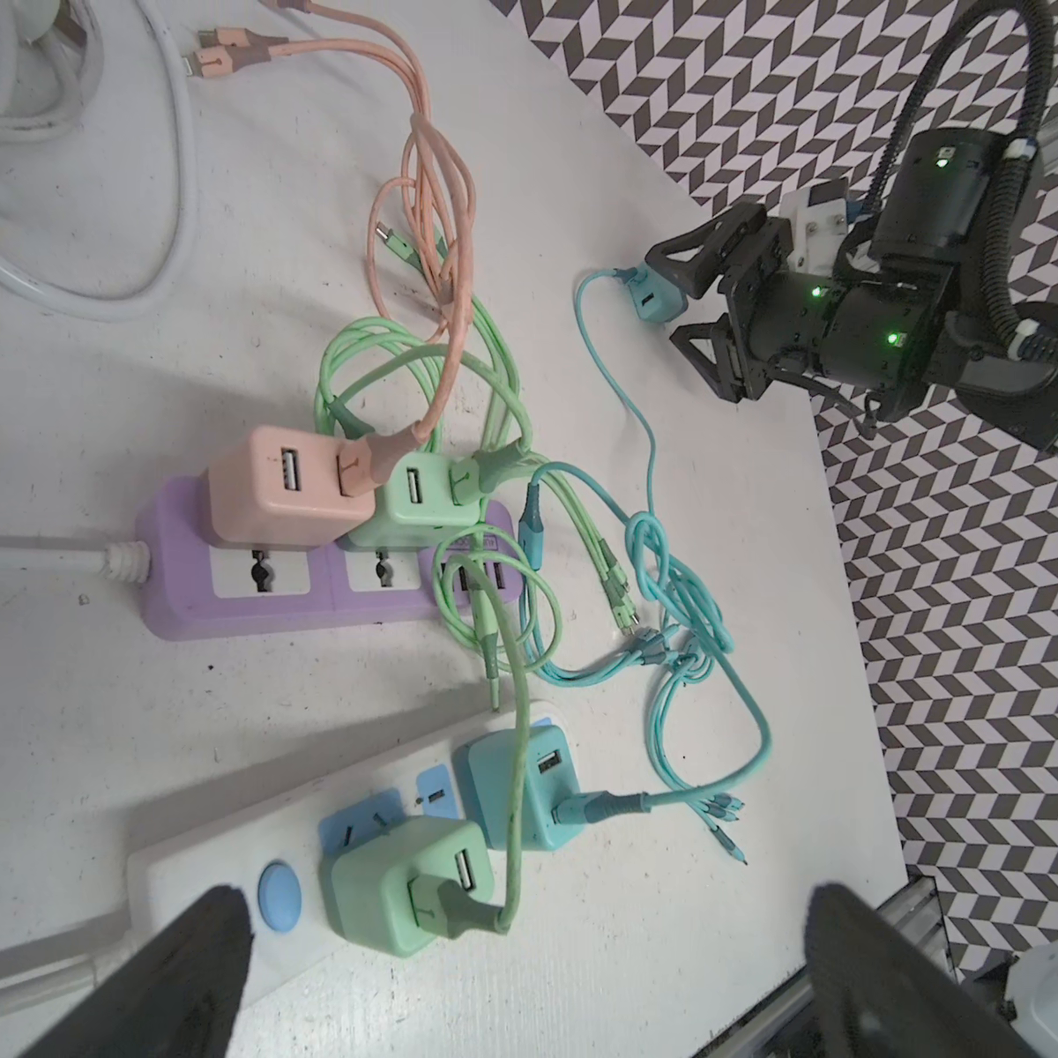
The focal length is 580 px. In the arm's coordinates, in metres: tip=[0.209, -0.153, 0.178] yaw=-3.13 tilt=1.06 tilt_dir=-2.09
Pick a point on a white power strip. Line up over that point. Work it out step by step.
White power strip: pixel (224, 853)
Going straight down, the gripper lands at: (200, 877)
Error right in the picture ≈ -0.003 m
Error up in the picture ≈ 0.007 m
Picture right, in the arm's axes = (cos(yaw), sin(yaw)) = (cos(-3.13), sin(-3.13)) = (-1.000, -0.012)
Picture up, in the arm's axes = (-sin(yaw), cos(yaw)) = (0.012, -1.000)
Move = error right × picture right + error up × picture up = -0.003 × (-1.000, -0.012) + 0.007 × (0.012, -1.000) = (0.003, -0.007) m
Target = tip + move = (0.209, -0.153) + (0.003, -0.007) = (0.212, -0.160) m
Distance to move = √(0.003² + (-0.007)²) = 0.008 m
Lined up to begin with (within 0.02 m)? 0.008 < 0.02, so yes
